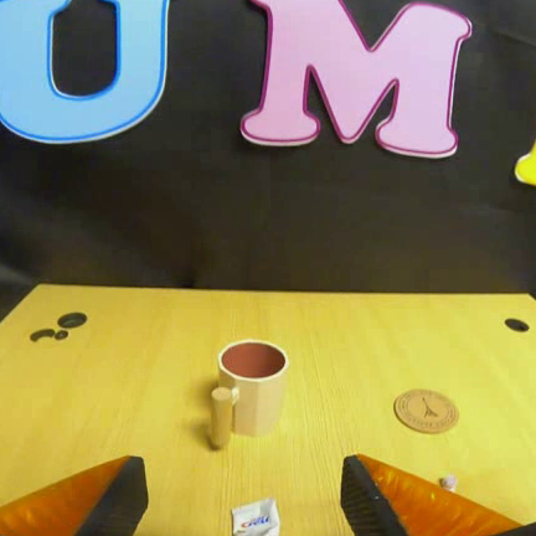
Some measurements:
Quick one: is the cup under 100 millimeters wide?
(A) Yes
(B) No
(A)

